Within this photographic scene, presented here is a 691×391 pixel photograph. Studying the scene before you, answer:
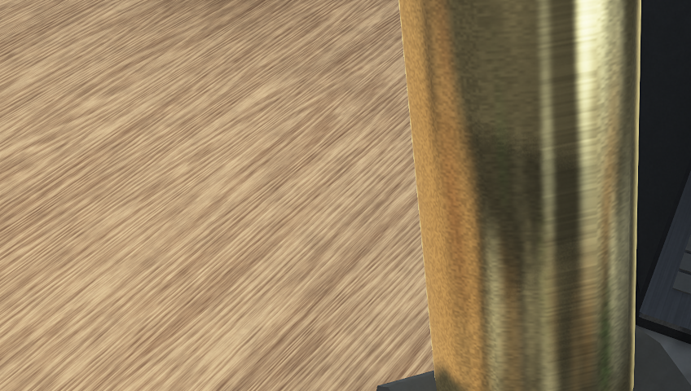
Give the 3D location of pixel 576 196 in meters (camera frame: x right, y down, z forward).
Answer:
(0.058, 0.000, 0.215)

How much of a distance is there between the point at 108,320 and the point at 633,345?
1.61 metres

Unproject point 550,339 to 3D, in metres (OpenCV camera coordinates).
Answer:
(0.055, 0.039, 0.230)

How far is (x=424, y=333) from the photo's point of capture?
5.548 feet

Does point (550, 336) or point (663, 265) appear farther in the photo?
point (663, 265)

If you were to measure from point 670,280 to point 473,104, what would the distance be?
1.271ft

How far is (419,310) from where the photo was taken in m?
1.74

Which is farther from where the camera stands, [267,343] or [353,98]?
[353,98]

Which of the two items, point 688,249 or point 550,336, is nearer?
point 550,336

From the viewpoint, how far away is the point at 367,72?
2.40 meters

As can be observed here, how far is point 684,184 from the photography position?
61.1 centimetres

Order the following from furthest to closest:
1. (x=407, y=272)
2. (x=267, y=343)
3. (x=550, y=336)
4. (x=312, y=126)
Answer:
(x=312, y=126) → (x=407, y=272) → (x=267, y=343) → (x=550, y=336)

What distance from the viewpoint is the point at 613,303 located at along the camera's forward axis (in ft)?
0.77

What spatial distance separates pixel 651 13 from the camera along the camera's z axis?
1.753ft

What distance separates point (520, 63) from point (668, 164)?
413 mm

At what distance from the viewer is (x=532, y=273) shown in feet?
0.73

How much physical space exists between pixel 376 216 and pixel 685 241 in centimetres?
139.0

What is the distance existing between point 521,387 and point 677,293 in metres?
0.34

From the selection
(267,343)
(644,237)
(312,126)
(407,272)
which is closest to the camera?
(644,237)

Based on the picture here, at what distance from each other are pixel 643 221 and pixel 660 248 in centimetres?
4.5

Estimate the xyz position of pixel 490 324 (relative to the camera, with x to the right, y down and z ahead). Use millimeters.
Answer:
(40, 35, 233)

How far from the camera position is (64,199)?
2.03 m

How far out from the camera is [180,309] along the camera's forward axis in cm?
176.0
